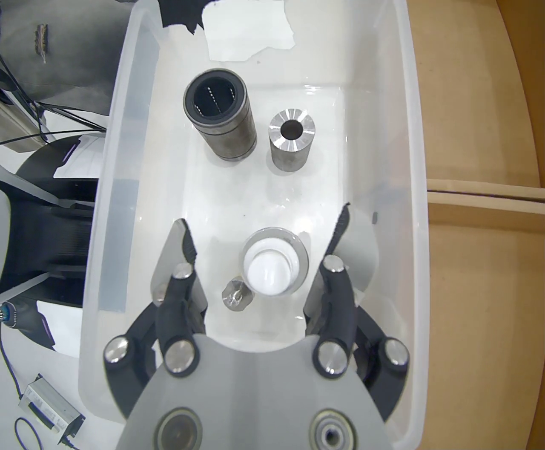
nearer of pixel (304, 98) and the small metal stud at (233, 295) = small metal stud at (233, 295)
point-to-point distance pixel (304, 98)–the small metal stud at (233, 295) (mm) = 212
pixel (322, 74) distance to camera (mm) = 204
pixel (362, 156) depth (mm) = 178
